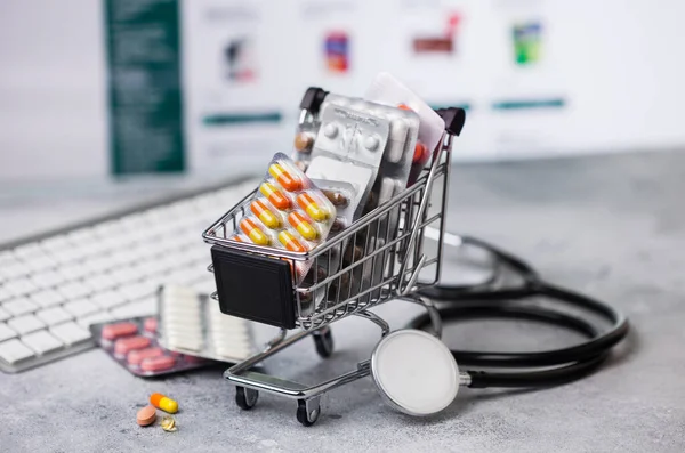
Operator: What's the additional depth of the surface at column 268, row 134 compared with the blister pack of pink pills at column 142, row 348? (Unit: cm) Digits only.
Robot: 32.8
Operator: How far away does the metal shopping cart basket at column 333, row 278 sit from the point where this was shot? (Unit: cm) Digits only.
Robot: 72.2
Operator: distance from the blister pack of pink pills at column 142, row 348 to the metal shopping cart basket at column 333, row 278? (Unit: cm) Digits only.
Robot: 15.1
Operator: How much distance separates the camera from the surface at column 361, row 17? (Unit: cm) Digits only.
Robot: 113.0
Operator: Let me know the depth of the surface at column 70, row 244. (Unit: cm) Digits only.
Robot: 95.4
Operator: What depth would a depth sensor at the camera report for the surface at column 605, row 362? (Unit: cm) Digits only.
Robot: 81.8
Operator: Report the point-to-point distance between the surface at column 605, row 362 and the surface at column 361, row 17. (Unit: cm) Digits only.
Robot: 41.4
